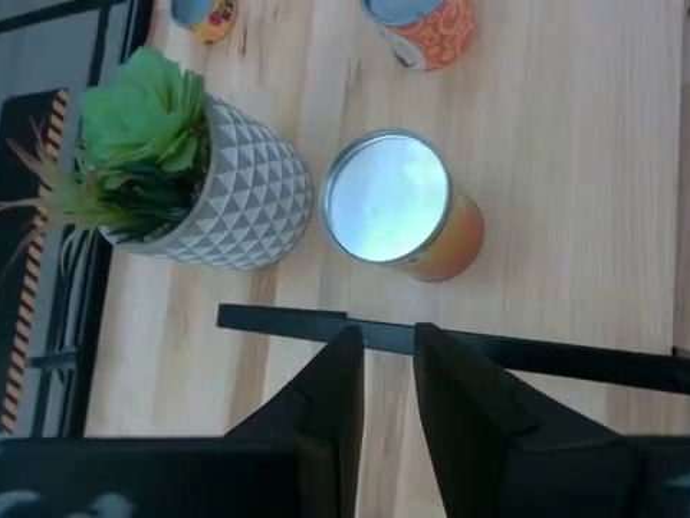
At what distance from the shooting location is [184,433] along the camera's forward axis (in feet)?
1.465

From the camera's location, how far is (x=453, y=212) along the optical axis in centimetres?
22.8

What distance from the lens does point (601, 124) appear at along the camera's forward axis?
287 millimetres

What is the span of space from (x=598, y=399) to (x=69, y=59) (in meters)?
2.472

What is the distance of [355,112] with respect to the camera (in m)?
0.410

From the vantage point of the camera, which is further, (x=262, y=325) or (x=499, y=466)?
(x=262, y=325)

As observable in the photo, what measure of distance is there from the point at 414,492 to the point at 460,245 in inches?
7.80

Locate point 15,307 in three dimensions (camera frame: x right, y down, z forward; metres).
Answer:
(-1.453, 0.212, 2.023)

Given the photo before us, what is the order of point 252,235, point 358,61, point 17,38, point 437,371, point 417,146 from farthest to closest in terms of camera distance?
point 17,38 → point 358,61 → point 252,235 → point 417,146 → point 437,371

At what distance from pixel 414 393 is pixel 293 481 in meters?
0.334

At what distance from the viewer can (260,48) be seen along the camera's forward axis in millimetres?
468

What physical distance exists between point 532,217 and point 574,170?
3.8 centimetres

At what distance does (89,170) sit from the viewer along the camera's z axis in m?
0.299

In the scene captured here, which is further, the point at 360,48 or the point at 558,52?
the point at 360,48

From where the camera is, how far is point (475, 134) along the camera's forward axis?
1.054 ft

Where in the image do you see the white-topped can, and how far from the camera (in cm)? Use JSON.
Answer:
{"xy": [391, 202], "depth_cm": 23.0}

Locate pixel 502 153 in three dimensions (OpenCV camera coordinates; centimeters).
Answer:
(10.5, -7.1, 31.2)

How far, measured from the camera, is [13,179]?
7.036 ft
